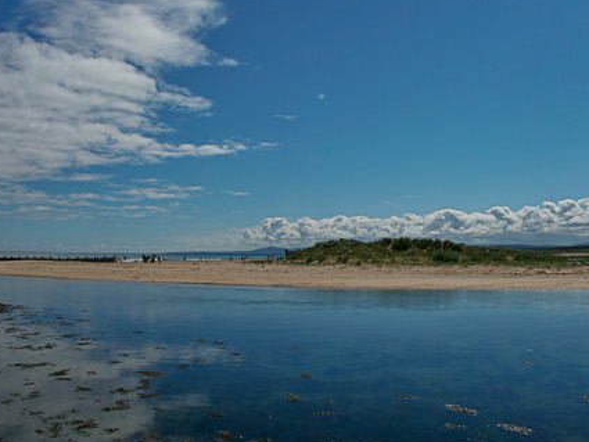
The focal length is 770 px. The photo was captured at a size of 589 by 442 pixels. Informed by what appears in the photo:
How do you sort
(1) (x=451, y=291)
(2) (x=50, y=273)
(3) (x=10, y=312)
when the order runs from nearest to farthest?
(3) (x=10, y=312) → (1) (x=451, y=291) → (2) (x=50, y=273)

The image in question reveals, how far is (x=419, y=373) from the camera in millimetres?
16947

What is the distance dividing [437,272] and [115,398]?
166 ft

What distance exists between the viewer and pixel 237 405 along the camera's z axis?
1330 centimetres

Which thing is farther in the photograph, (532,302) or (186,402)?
(532,302)

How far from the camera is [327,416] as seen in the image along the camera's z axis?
12.6 metres

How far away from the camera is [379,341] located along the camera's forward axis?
2248cm

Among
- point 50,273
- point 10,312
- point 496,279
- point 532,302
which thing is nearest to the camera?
point 10,312

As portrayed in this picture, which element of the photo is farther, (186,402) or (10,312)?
(10,312)

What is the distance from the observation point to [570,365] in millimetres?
18277

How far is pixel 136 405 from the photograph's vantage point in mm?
13142

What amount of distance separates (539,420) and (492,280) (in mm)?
44271

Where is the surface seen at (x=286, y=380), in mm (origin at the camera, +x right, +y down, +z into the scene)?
(-247, 3294, 15897)

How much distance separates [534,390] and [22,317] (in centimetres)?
2112

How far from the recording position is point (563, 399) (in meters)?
14.2

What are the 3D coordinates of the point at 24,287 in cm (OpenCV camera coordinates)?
(-1907, 470, 5210)

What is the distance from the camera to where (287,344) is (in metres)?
21.6

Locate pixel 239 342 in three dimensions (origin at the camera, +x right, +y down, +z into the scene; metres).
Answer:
(-1.68, 3.49, 21.83)

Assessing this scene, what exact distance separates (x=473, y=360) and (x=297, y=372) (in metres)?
4.58

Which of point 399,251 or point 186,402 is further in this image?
point 399,251

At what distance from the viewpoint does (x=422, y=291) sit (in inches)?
1787

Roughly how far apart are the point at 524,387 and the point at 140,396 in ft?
24.2

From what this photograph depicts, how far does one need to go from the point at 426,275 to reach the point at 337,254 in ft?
56.5
